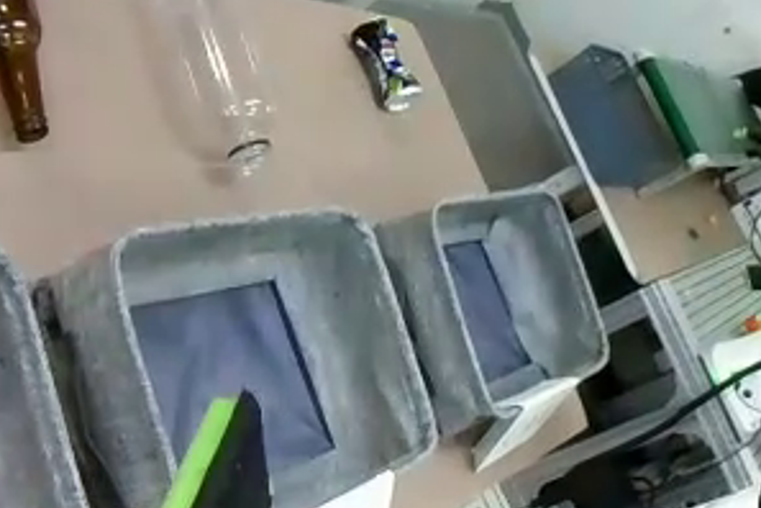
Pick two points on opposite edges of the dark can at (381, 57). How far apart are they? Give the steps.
Real size ≈ 11.6 cm
Opposite edges: (366, 24), (406, 110)
Size in the image = √((406 - 366)² + (110 - 24)²) = 95 px
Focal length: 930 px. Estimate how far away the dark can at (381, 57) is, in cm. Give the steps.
Depth = focal length · real size / size in the image = 930 · 11.6 / 95 = 113.6 cm
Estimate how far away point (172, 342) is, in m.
0.688
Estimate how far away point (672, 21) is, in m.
3.850
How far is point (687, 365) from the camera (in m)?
2.013
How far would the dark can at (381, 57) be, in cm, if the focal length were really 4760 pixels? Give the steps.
Depth = focal length · real size / size in the image = 4760 · 11.6 / 95 = 581.2 cm
